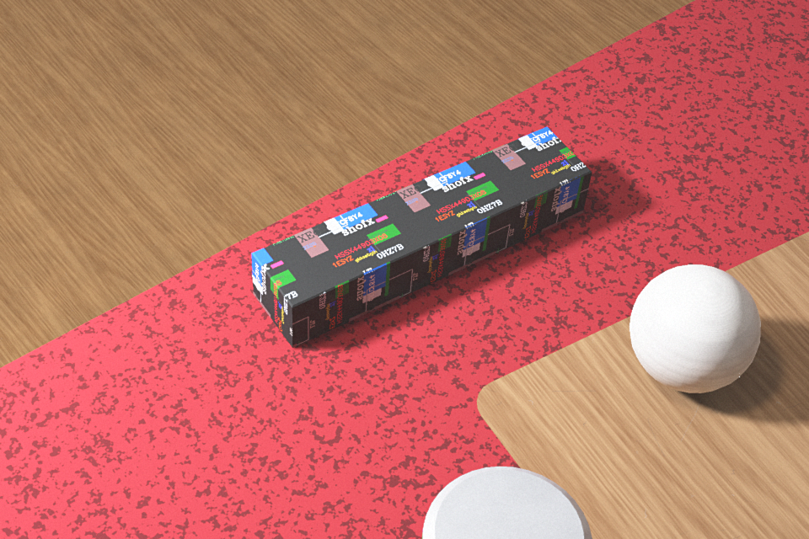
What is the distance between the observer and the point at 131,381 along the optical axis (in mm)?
710

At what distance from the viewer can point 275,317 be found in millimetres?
734

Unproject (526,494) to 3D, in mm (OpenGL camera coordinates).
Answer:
(48, -89, -538)

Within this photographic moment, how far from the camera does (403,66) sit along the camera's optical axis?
89.62 inches

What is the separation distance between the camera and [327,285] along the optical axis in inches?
28.06

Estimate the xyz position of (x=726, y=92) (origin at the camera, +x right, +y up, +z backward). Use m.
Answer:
(0.209, 0.115, -0.884)

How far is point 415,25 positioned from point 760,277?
1.63 metres

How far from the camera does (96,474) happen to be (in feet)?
2.21

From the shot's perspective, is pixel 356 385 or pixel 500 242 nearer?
pixel 356 385

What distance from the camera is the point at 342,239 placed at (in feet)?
2.41

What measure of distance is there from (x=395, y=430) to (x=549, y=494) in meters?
0.17

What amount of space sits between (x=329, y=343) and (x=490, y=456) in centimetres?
10.8

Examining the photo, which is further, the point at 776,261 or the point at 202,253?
the point at 202,253

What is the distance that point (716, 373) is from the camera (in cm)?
68.5

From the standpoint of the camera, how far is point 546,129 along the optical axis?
0.80 meters

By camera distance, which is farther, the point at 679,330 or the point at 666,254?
the point at 666,254

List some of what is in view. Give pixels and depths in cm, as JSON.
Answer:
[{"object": "ball", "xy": [695, 328], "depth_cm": 67.7}]

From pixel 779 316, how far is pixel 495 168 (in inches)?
7.05
